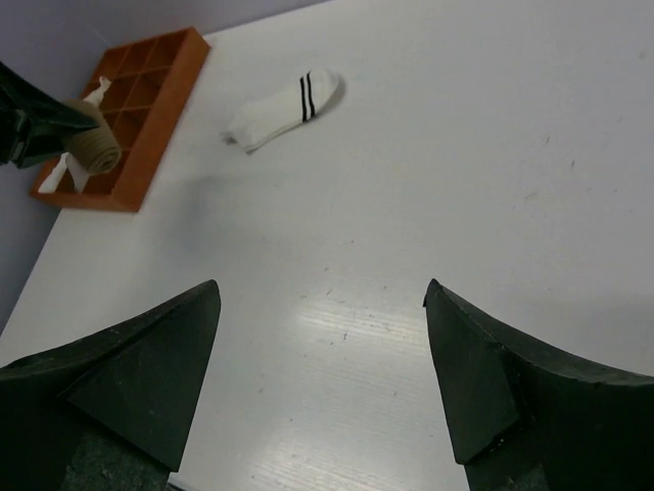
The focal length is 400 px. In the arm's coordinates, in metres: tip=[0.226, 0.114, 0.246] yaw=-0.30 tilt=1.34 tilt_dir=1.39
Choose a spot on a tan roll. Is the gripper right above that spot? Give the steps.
Tan roll: at (94, 147)
Going straight down, the gripper lands at: (455, 370)
Error right in the image ≈ -0.351 m
Error up in the image ≈ 0.247 m
Image right, in the arm's axes = (cos(yaw), sin(yaw)) = (cos(-0.30), sin(-0.30)) = (0.955, -0.296)
Image up, in the arm's axes = (-sin(yaw), cos(yaw)) = (0.296, 0.955)
Move = error right * image right + error up * image up = -0.351 * (0.955, -0.296) + 0.247 * (0.296, 0.955) = (-0.262, 0.340) m
Goal = tip + move = (0.226, 0.114) + (-0.262, 0.340) = (-0.036, 0.454) m
Length of the move = sqrt((-0.262)^2 + 0.340^2) = 0.429 m
Lined up (within 0.02 m)? 0.429 >= 0.02, so no
